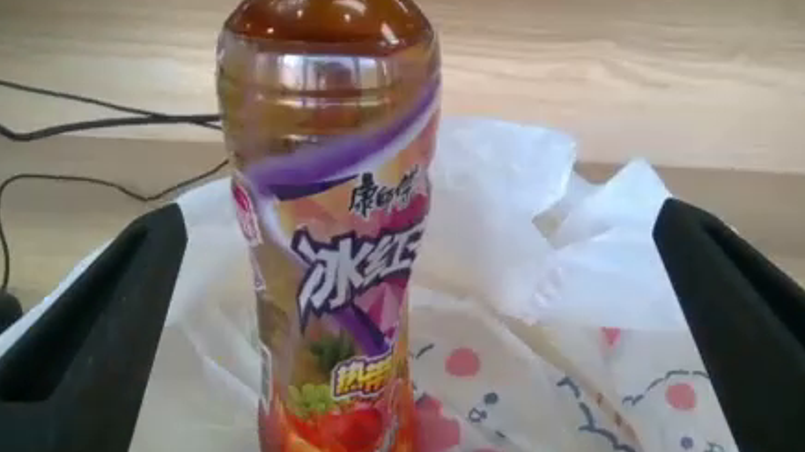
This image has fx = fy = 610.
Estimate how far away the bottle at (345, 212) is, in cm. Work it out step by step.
Actual span ≈ 5.5 cm
Opposite edges: (237, 212), (427, 212)
Apparent span = 427 - 237 = 190 px
Depth = focal length * actual span / apparent span = 610 * 5.5 / 190 = 17.7 cm
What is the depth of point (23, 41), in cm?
50.7
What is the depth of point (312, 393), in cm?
20.7
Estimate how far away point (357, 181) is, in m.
0.16
